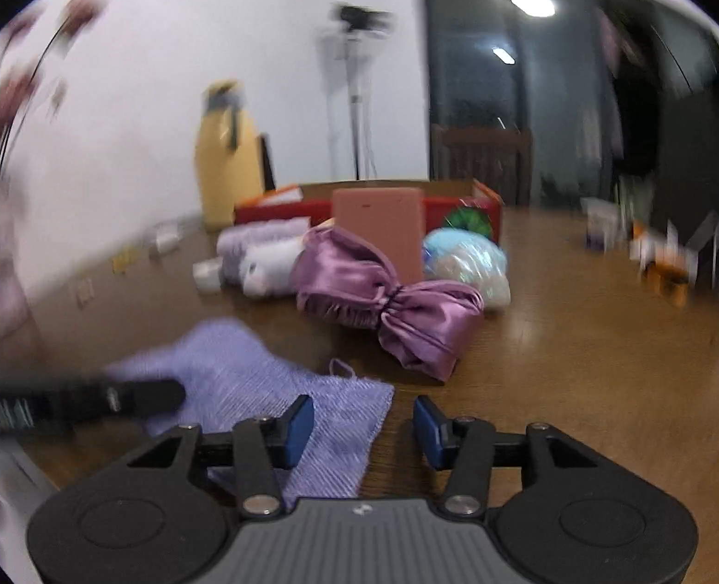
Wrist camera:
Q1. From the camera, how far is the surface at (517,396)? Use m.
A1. 0.171 m.

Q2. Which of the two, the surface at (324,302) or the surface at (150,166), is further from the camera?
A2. The surface at (150,166).

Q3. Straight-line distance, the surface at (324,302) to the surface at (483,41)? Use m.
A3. 2.271 m.

